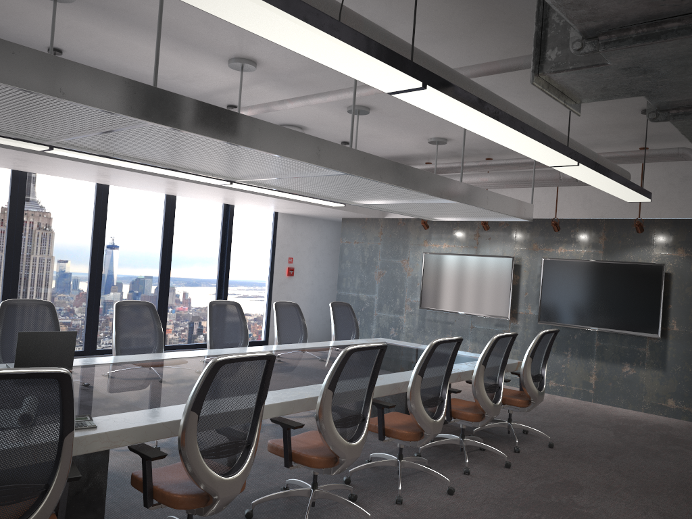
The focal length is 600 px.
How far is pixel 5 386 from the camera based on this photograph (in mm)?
2187

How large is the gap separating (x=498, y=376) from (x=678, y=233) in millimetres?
4012

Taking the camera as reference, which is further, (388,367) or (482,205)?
(482,205)

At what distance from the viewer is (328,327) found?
12.6 meters

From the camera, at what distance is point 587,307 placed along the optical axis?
8.24m

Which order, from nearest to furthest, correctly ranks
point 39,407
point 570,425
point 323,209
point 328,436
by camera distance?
point 39,407 → point 328,436 → point 570,425 → point 323,209

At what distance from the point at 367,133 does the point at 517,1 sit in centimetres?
404

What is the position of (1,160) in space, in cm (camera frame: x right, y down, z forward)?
(-396, -114, 688)

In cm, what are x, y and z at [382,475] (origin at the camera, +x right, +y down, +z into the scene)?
(29, 169, 470)

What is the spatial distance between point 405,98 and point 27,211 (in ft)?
22.4

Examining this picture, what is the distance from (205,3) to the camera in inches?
78.8

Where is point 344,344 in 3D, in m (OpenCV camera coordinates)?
(-0.01, 0.95, 6.68)

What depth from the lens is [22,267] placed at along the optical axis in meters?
8.00

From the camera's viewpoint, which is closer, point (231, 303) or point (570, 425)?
point (231, 303)

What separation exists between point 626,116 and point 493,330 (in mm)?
4092

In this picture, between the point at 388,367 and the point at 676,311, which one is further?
the point at 676,311

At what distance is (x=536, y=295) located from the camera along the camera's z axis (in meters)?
8.84

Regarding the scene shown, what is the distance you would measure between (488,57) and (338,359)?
2786 mm

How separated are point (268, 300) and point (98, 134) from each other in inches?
308

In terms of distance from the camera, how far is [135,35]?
4.84 m

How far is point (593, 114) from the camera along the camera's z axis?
6.13 metres

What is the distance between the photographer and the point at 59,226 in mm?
8333

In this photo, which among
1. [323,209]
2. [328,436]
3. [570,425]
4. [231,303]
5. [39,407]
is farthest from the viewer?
[323,209]
